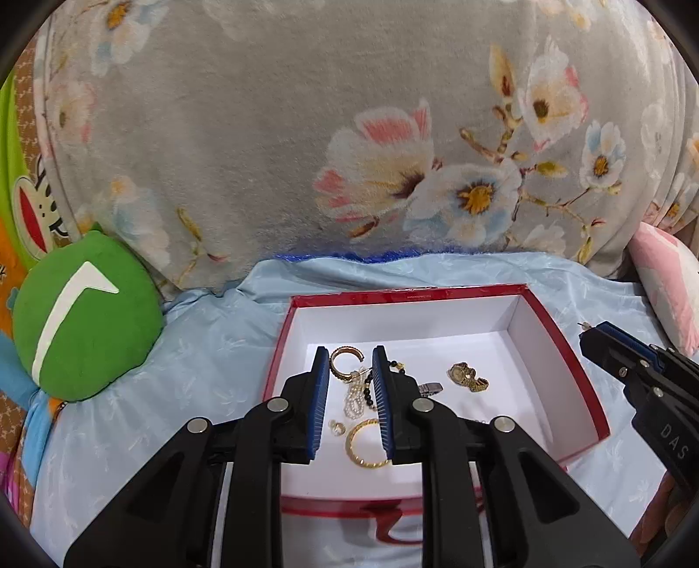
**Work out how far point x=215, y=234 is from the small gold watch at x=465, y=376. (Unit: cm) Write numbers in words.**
Forty-three centimetres

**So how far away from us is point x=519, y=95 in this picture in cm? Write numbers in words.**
Twenty-six centimetres

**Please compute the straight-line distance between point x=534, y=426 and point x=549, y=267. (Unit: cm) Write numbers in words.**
Thirty-four centimetres

